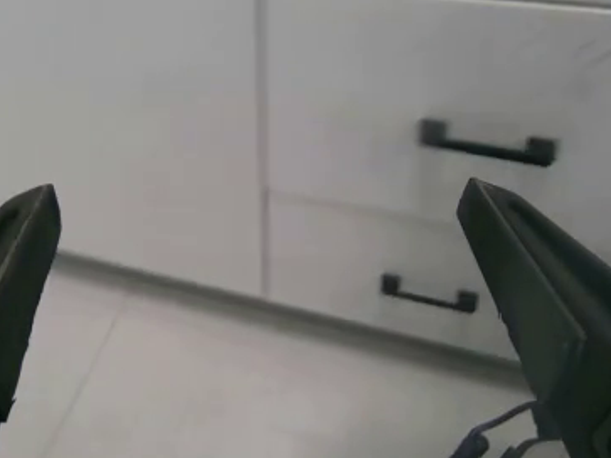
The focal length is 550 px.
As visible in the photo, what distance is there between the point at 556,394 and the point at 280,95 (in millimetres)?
439

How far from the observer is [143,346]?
82.1cm

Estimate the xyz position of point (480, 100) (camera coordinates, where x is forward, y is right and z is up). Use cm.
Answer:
(47.7, 14.0, 10.5)

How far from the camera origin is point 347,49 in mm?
463

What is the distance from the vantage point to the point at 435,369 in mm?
824

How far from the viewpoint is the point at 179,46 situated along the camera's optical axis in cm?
48.7

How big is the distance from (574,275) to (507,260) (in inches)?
0.53

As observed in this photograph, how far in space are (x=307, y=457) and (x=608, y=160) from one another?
49.6 centimetres

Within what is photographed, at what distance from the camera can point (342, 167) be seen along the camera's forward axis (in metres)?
0.56

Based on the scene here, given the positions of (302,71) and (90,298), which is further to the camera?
(90,298)

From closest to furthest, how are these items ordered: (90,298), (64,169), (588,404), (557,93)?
(588,404)
(557,93)
(64,169)
(90,298)

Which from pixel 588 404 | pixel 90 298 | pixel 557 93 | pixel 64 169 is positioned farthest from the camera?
pixel 90 298

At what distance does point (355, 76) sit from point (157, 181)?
0.28 metres

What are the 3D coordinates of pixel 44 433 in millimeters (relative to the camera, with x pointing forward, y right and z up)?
(733, -365, -288)

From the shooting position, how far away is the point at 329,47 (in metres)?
0.47

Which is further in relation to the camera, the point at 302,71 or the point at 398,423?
the point at 398,423

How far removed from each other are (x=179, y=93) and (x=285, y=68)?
0.11 metres

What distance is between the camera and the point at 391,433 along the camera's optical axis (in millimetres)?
764

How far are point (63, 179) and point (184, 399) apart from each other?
0.35 m

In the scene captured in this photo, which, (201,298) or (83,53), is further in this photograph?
(201,298)

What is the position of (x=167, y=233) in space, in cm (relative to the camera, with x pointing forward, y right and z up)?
(71.2, -18.1, -0.6)

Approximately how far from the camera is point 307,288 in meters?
0.74

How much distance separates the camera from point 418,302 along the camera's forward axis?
71.2cm
